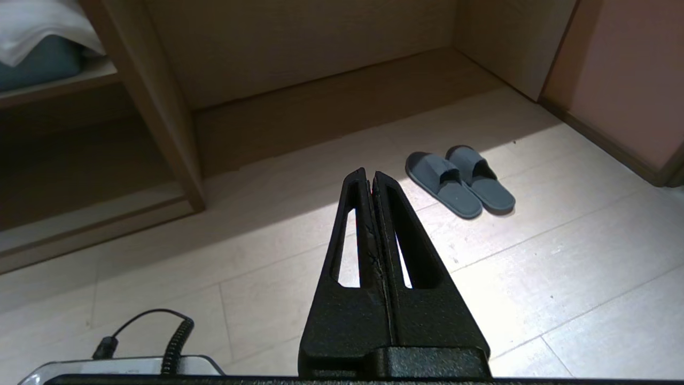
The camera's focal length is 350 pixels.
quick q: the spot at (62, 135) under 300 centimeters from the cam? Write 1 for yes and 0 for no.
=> 1
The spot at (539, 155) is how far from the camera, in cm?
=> Depth: 104.7 centimeters.
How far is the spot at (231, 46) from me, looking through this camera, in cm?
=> That's 120.8 centimeters.
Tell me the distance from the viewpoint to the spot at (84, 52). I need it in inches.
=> It's roughly 26.8 inches from the lens.
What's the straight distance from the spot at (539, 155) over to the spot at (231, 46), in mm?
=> Somewhere around 1081 millimeters.
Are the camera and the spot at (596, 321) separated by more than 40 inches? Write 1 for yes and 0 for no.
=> 0
